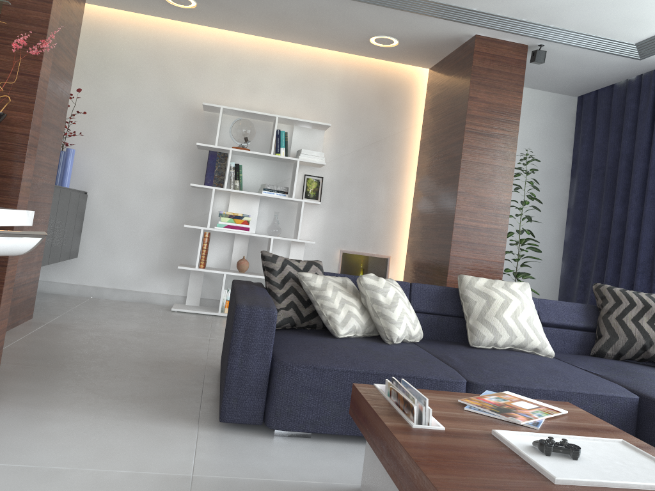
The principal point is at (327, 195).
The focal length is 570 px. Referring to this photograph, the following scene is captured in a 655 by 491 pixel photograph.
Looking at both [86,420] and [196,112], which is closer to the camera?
[86,420]

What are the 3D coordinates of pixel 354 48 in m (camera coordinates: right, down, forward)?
(0.25, -1.35, 5.22)

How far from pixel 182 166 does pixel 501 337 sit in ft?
10.7

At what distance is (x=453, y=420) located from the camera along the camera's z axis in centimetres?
162

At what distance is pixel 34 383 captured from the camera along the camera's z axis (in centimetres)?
249

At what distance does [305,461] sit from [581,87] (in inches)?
185

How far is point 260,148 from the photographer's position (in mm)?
5299

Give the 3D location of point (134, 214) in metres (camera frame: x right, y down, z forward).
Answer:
(-1.74, 0.17, 5.07)

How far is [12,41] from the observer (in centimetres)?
219

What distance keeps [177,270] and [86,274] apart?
2.56 ft

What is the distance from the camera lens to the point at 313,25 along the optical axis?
4.78 metres

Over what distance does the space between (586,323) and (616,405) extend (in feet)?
3.47

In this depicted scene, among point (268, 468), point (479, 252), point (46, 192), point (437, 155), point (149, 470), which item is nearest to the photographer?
point (149, 470)

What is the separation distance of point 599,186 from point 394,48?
2.31 meters

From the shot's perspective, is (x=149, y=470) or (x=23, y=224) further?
(x=23, y=224)

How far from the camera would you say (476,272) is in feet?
14.4

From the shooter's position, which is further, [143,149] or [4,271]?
[143,149]

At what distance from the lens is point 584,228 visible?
5.44 m

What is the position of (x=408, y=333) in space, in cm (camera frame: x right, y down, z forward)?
(42, 72, 296)

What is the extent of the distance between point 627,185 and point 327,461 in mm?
4012

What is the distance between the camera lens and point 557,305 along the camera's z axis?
11.5 ft

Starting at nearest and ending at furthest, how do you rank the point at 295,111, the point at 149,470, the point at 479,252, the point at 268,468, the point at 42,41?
the point at 149,470
the point at 268,468
the point at 42,41
the point at 479,252
the point at 295,111

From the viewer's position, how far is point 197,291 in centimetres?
511
